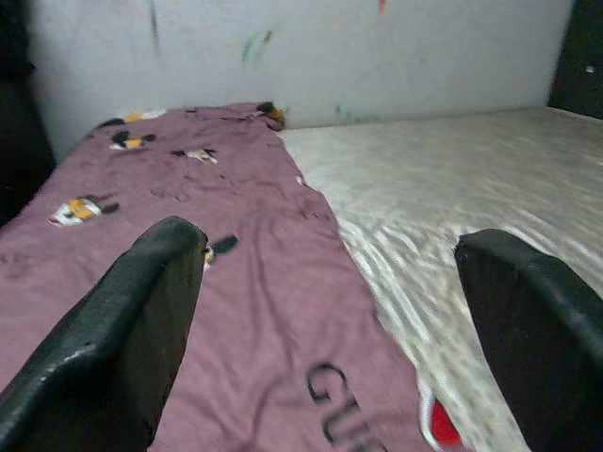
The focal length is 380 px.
The surface at x=154, y=167 from the surface at x=248, y=356, distance?
(a) 42.5 inches
(b) 26.9 inches
Answer:
(b) 26.9 inches
Need to know how much deeper the surface at x=276, y=105 is than the surface at x=154, y=167.
(a) 8.9 inches
(b) 14.9 inches
(c) 41.9 inches
(d) 25.0 inches
Answer:
(b) 14.9 inches
Please tell me the depth of the surface at x=220, y=365 as seen from the camera.
(a) 8.5 inches
(b) 4.4 inches
(c) 16.4 inches
(d) 2.3 inches
Answer:
(c) 16.4 inches
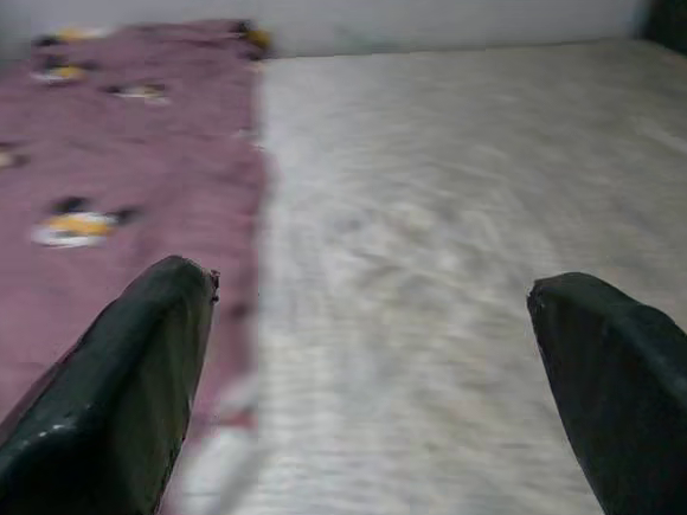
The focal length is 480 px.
The surface at x=617, y=417 from the surface at x=418, y=186, distance?
(a) 80.9 inches
(b) 28.9 inches
(c) 17.3 inches
(d) 48.4 inches
Answer:
(b) 28.9 inches
Need to know how much deeper the surface at x=78, y=124 is than the surface at x=487, y=499.
(a) 20.9 inches
(b) 9.7 inches
(c) 4.5 inches
Answer:
(a) 20.9 inches
Please tell me the depth of the surface at x=617, y=417 as seen from the camera.
(a) 9.9 inches
(b) 2.9 inches
(c) 5.4 inches
(d) 1.6 inches
Answer:
(b) 2.9 inches
